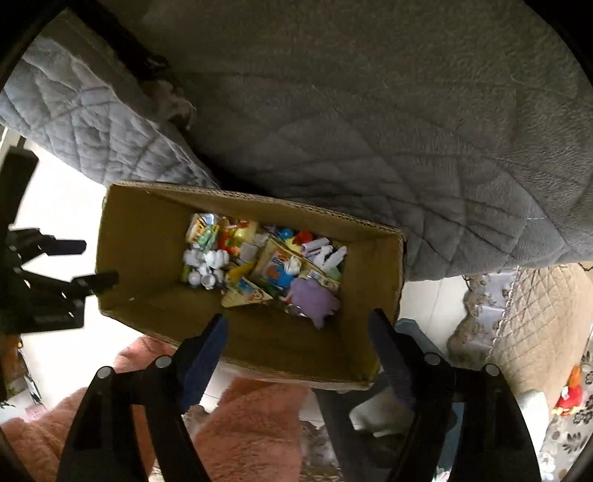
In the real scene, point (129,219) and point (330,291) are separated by 38 cm, point to point.
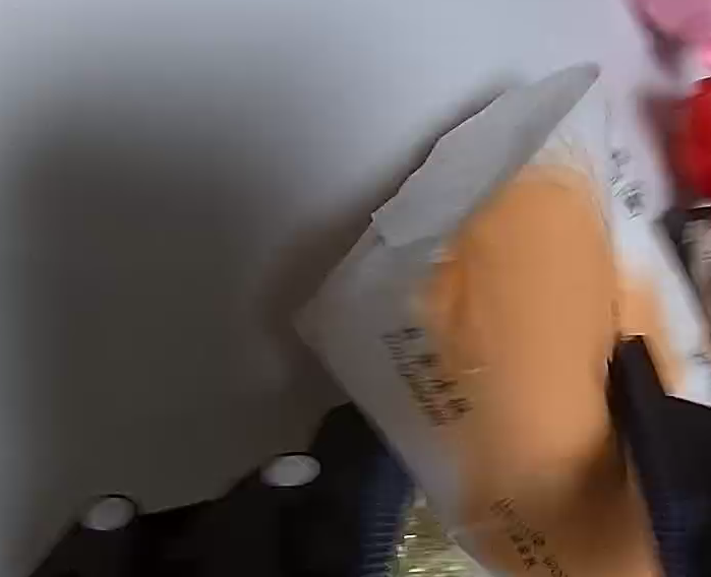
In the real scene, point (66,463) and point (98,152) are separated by 6 cm, point to point.
